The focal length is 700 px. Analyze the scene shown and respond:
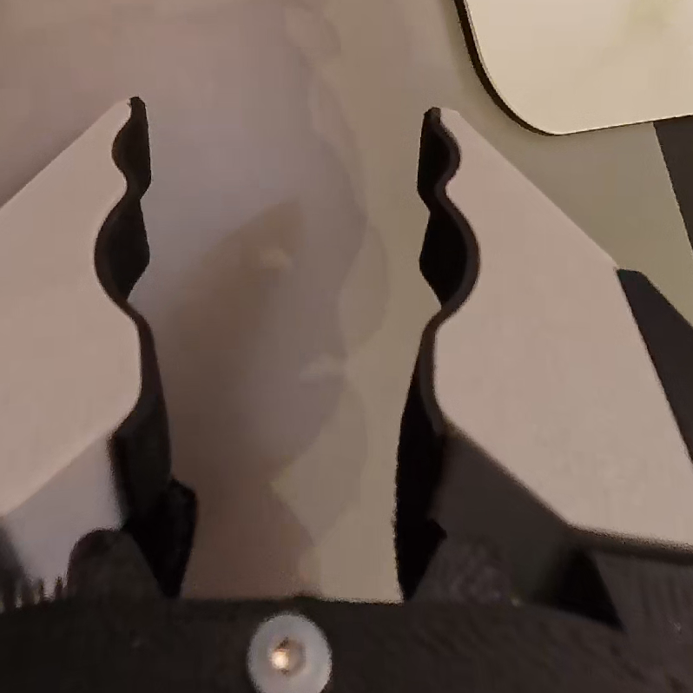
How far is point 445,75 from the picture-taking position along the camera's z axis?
0.641ft

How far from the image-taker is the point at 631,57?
0.791 ft

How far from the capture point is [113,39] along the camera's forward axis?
0.458ft

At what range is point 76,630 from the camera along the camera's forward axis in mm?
56

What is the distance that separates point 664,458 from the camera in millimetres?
76

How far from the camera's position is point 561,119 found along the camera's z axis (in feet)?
0.713

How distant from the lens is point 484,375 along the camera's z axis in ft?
0.265

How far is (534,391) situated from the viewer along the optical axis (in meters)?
0.080
